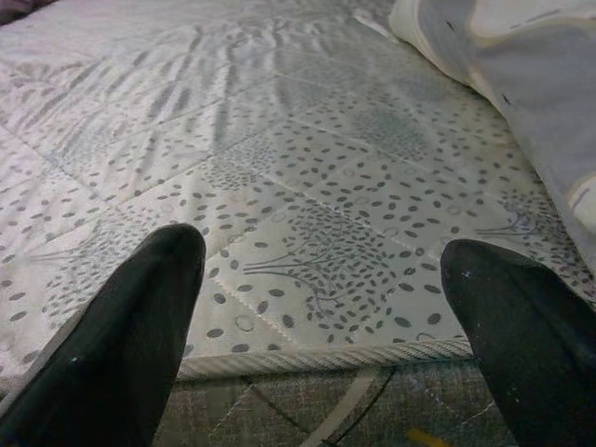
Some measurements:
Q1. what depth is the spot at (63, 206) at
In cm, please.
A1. 30.1 cm.

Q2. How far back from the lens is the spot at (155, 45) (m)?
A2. 0.667 m.

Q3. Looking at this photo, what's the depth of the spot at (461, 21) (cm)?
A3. 39.9 cm.

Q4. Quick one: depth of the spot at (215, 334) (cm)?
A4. 20.4 cm.

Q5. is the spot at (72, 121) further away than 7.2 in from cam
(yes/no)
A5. Yes.

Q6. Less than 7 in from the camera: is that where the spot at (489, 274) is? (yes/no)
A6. Yes.

